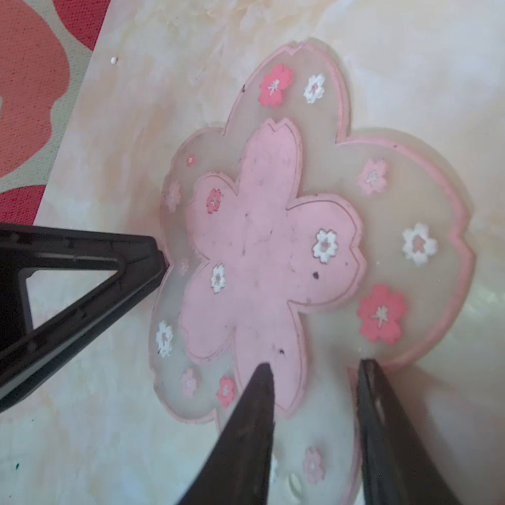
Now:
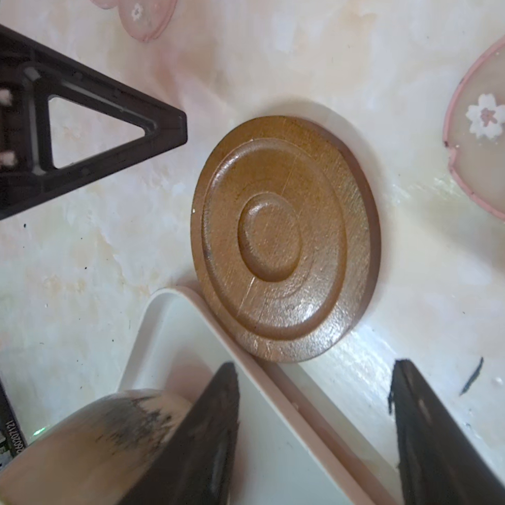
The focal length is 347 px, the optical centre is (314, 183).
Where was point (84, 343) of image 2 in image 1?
out of view
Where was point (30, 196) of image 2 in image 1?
moved
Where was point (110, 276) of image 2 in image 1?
out of view
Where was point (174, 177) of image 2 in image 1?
out of view
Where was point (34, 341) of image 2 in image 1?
out of view
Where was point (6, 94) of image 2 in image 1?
moved
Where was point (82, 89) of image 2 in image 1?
moved
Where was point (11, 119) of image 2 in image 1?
moved
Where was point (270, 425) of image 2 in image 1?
out of view
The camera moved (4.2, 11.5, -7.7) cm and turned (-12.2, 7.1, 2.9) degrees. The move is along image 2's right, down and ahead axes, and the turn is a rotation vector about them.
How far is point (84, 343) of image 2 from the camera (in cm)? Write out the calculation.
Same point in image 1: out of view, so can't triangulate
Depth ≈ 28.5 cm
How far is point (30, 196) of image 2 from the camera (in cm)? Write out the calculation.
Same point in image 1: it moved, so can't triangulate
Depth ≈ 13.0 cm
